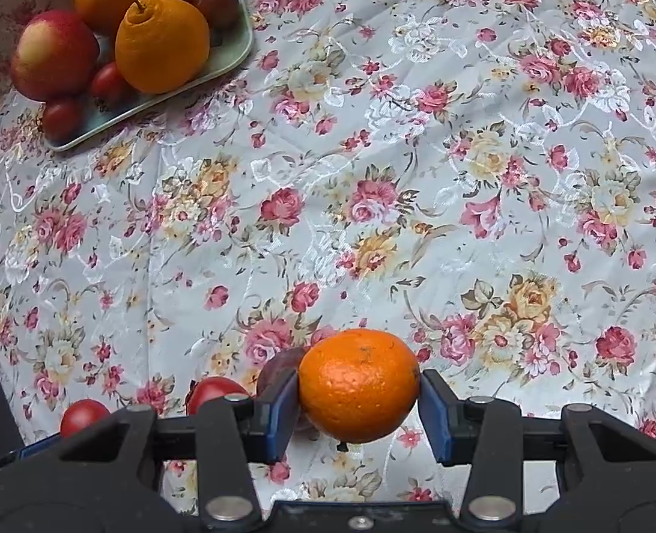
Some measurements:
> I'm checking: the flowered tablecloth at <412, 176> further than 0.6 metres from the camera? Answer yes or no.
No.
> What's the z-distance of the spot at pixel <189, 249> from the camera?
Approximately 0.260 metres.
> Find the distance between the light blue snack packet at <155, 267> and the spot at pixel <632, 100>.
Not in the image.
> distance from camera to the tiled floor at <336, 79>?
Not in this picture.
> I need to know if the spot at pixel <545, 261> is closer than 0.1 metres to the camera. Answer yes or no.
No.
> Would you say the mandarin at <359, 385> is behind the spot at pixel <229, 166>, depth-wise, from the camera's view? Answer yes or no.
No.
